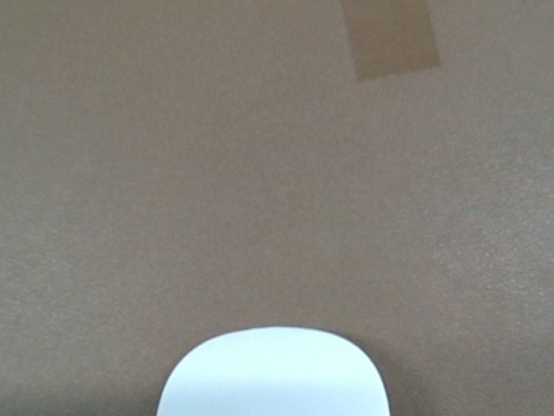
Estimate how far from the lens pixel (83, 204) is. Report lengths in cm. Leave out the unit.
=> 16.8
Report the depth value at pixel (540, 65). Report lengths in cm. Leave out the unit.
=> 16.1
From this vantage point, how far off is pixel (356, 73) (cm)? Leave out the unit.
=> 16.6
In this picture, how far from the camera is pixel (548, 51) (cm)? Leave out the unit.
=> 16.1
Is pixel (496, 319) less than 12 centimeters from the camera? Return a boolean.
=> false
How far are pixel (83, 204) and pixel (427, 381) from each other (cm)? Leave out the unit.
=> 10.4
What's the depth of pixel (196, 113) in this frame (cm)? Leave out the unit.
=> 16.9
